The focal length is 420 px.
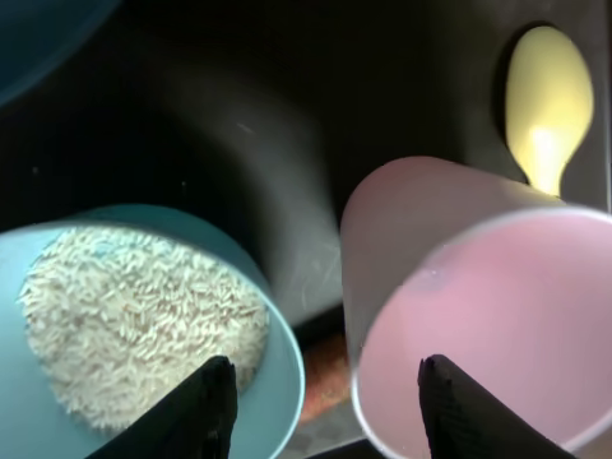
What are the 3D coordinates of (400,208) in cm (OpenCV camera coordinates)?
(2.5, -0.6, 11.0)

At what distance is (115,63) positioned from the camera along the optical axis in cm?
13.7

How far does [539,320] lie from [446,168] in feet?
0.180

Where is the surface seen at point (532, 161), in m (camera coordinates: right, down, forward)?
(0.086, -0.026, 0.153)

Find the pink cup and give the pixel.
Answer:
(513, 318)

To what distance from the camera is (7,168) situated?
14.8 centimetres

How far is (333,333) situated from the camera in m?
0.186

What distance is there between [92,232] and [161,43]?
0.234 ft

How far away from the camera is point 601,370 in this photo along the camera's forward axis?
0.342ft

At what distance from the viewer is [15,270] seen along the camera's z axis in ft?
0.492

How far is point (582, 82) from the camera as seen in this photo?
0.467 feet

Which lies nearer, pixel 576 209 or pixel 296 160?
pixel 576 209

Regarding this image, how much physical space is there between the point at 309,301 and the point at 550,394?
9.6 centimetres

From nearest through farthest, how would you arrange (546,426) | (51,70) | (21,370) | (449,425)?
(449,425), (546,426), (51,70), (21,370)

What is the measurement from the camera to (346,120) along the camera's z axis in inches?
5.91

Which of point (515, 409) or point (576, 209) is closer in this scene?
point (576, 209)

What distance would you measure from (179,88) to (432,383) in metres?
0.120

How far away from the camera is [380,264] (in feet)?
0.316
